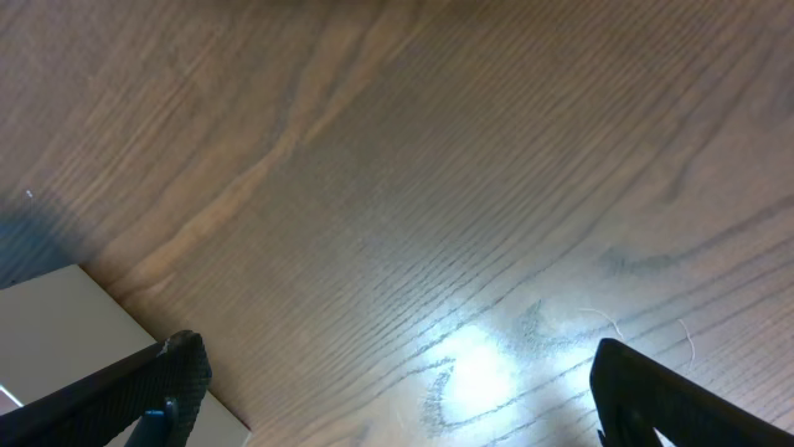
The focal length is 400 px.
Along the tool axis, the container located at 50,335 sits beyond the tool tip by 0.128 metres.
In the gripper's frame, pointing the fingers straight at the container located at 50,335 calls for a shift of 0.220 metres left and 0.101 metres down.
